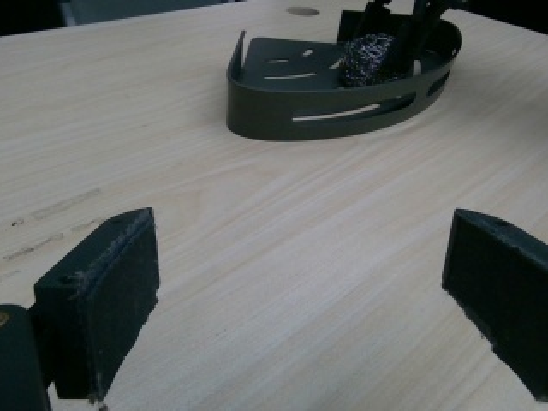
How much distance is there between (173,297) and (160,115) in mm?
175

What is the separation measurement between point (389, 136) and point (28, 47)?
0.378m

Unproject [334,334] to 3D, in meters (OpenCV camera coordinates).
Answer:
(0.028, 0.060, 0.172)

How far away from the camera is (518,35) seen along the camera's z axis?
510 millimetres

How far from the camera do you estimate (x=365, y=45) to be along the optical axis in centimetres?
34.6

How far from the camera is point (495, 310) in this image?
0.270ft

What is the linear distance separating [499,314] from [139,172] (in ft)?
0.730

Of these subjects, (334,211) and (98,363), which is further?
(334,211)

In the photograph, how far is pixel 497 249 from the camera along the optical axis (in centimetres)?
8.1

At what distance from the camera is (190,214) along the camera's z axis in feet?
0.732

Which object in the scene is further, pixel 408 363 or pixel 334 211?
pixel 334 211

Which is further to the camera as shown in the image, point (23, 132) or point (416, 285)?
point (23, 132)

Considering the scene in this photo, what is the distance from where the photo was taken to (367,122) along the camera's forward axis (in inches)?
11.75

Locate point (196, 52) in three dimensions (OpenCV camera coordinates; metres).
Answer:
(-0.084, -0.166, 0.400)

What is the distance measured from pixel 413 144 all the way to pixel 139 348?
0.243m

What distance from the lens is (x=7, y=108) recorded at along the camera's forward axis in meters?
0.296

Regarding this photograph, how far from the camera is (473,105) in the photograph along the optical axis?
351 mm
